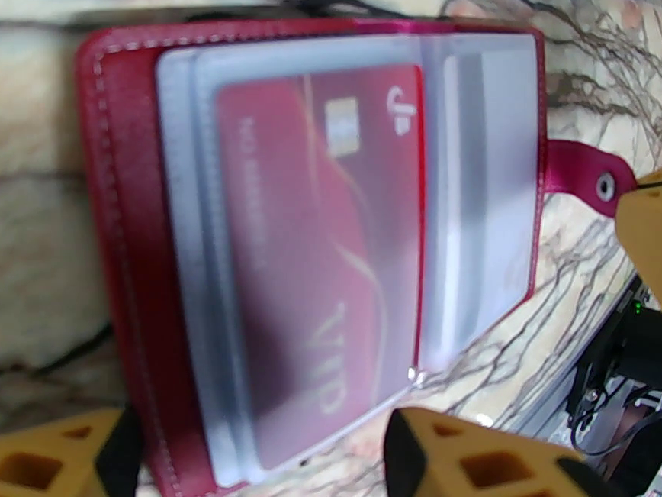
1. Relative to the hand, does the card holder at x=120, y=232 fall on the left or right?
Left
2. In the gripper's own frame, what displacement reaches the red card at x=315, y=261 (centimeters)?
Right 1.7 centimeters / up 2.3 centimeters / forward 2.0 centimeters
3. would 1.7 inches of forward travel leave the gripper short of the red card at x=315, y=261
Nope
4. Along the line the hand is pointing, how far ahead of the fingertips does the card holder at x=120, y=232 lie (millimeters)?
5 millimeters
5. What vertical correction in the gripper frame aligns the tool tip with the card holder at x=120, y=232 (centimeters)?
Up 4.0 centimeters
